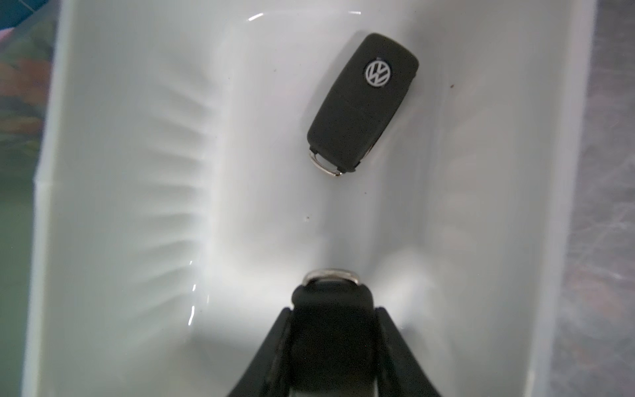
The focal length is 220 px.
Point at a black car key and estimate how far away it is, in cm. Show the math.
Pixel: (364, 97)
Edge pixels: (330, 88), (387, 123)
Apparent size = √((387 - 330)² + (123 - 88)²) = 67 px
Actual size ≈ 3.4 cm
Distance from the camera = focal length × actual size / apparent size = 220 × 3.4 / 67 = 11.2 cm
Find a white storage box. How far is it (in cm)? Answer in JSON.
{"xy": [190, 214], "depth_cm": 13.6}
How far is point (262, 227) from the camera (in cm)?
13.8
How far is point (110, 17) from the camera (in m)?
0.087
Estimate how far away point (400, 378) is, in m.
0.060
